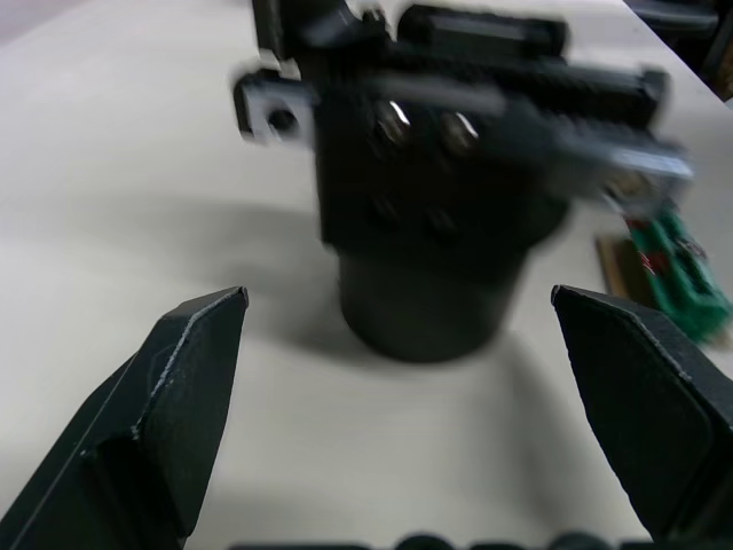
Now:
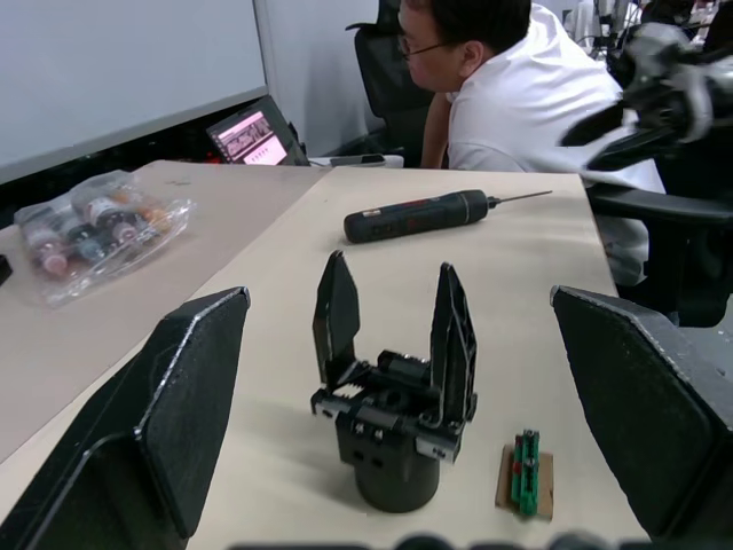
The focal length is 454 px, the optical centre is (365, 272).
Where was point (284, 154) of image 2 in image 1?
out of view
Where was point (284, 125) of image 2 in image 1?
out of view
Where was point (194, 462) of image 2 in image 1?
on the gripper
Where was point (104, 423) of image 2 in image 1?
on the gripper
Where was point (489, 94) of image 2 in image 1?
out of view
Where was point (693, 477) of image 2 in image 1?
on the gripper
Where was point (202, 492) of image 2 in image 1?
on the gripper
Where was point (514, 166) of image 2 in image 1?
out of view
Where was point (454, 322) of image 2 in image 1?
moved
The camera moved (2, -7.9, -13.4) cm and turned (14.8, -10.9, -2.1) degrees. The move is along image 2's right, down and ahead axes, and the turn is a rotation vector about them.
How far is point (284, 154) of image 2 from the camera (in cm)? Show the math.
Same point in image 1: out of view, so can't triangulate
Depth by eye ≈ 112.5 cm
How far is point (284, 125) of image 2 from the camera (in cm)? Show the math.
Same point in image 1: out of view, so can't triangulate
Depth by eye ≈ 117.9 cm
